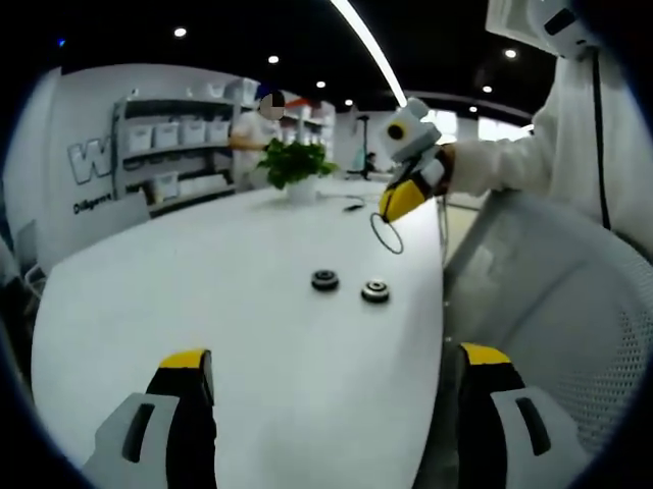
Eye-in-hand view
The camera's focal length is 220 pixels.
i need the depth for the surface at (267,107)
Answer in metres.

1.535 metres

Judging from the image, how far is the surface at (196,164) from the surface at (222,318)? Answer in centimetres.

291.9 centimetres

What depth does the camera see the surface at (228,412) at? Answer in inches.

5.3 inches

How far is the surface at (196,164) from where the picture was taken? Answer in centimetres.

233.1 centimetres

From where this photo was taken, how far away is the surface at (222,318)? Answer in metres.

0.255 metres

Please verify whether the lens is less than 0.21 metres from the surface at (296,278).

no

